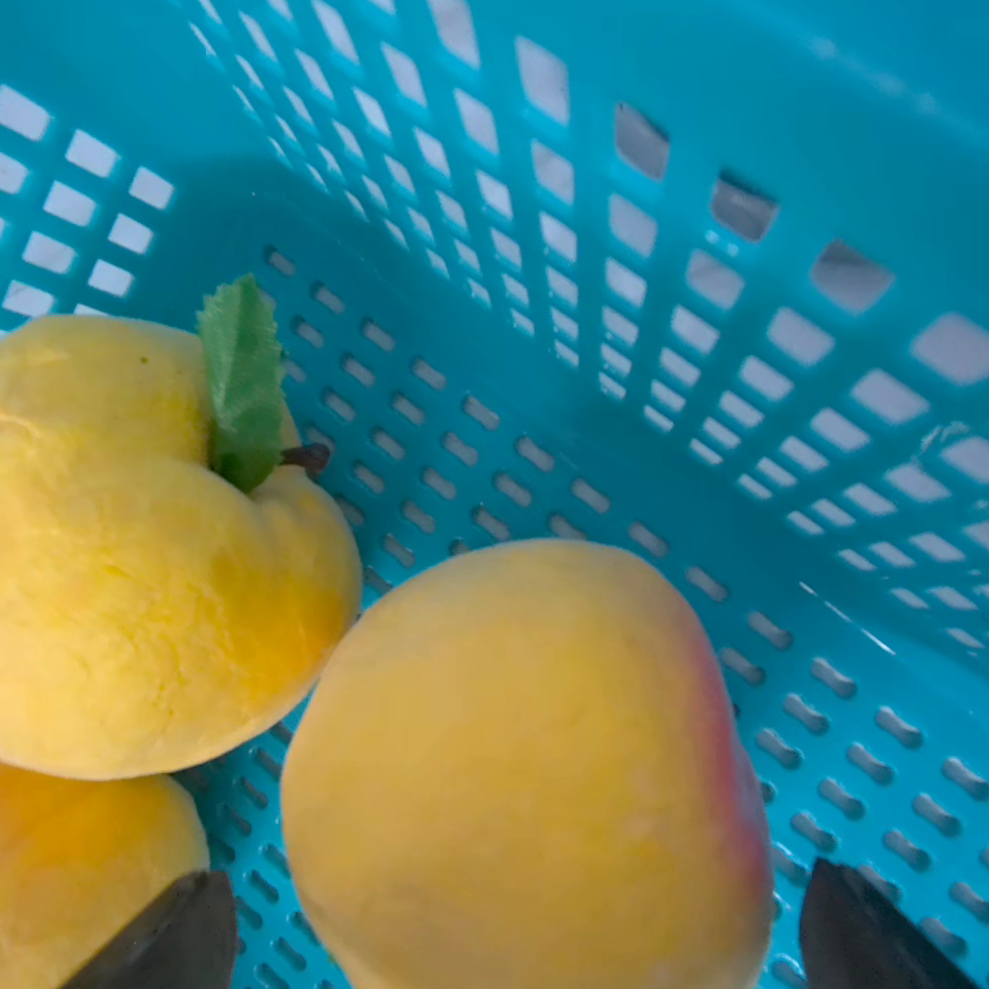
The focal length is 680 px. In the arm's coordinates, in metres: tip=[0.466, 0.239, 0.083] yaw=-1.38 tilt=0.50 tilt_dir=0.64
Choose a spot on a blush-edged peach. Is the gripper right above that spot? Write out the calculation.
Blush-edged peach: pixel (523, 820)
Spot straight below the gripper: (520, 912)
Gap right in the image: about 0.002 m
Gap up in the image: about 0.016 m
Image right, in the arm's axes = (cos(yaw), sin(yaw)) = (cos(-1.38), sin(-1.38)) = (0.190, -0.982)
Image up, in the arm's axes = (-sin(yaw), cos(yaw)) = (0.982, 0.190)
Move = gap right * image right + gap up * image up = 0.002 * (0.190, -0.982) + 0.016 * (0.982, 0.190) = (0.016, 0.001) m
Goal = tip + move = (0.466, 0.239) + (0.016, 0.001) = (0.482, 0.240) m
Length of the move = sqrt(0.016^2 + 0.001^2) = 0.016 m
Lined up (within 0.02 m)? 0.016 < 0.02, so yes
